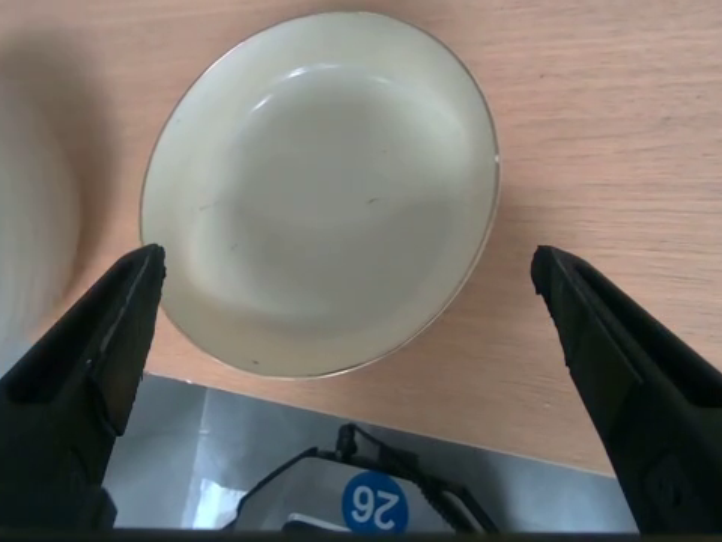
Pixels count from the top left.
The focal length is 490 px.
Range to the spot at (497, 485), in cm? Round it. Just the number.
88

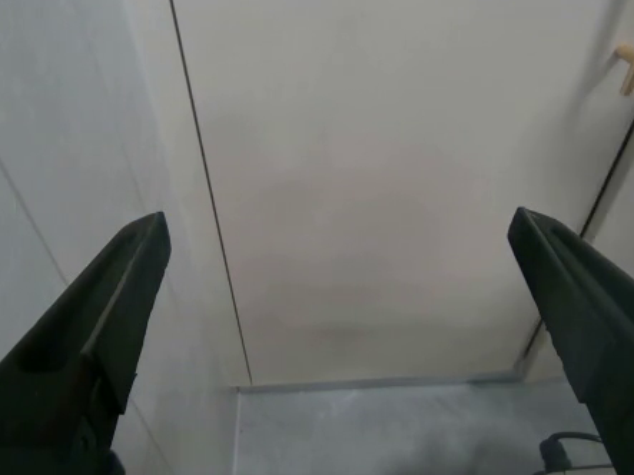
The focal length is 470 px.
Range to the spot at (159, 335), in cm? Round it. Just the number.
41

